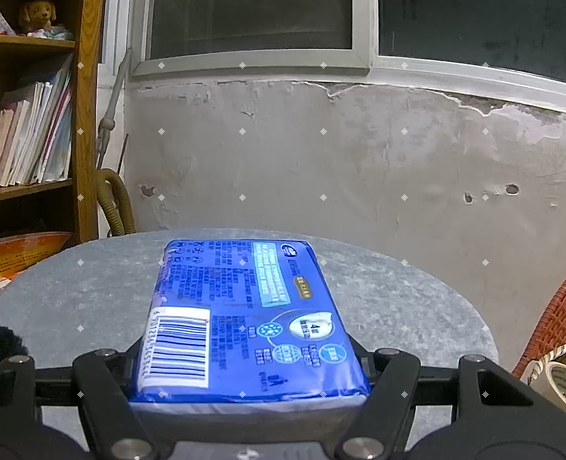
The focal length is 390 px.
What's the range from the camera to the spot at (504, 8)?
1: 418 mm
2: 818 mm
2: 818 mm
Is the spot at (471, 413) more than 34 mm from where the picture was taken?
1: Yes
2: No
1: Yes
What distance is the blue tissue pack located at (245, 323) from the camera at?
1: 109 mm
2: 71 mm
1: 109 mm
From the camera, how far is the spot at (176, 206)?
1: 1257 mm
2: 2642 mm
1: 1257 mm
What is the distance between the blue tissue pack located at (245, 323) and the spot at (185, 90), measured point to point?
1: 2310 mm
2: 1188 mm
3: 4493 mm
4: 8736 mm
2: 1188 mm
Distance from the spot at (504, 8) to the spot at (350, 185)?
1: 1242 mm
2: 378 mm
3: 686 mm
3: 686 mm
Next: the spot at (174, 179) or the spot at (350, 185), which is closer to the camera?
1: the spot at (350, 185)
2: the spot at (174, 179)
1: the spot at (350, 185)
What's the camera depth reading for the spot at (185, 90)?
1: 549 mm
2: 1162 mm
2: 1162 mm
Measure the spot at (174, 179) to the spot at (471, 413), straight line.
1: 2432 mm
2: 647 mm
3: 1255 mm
3: 1255 mm
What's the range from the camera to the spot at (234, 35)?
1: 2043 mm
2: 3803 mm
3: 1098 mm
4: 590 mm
3: 1098 mm
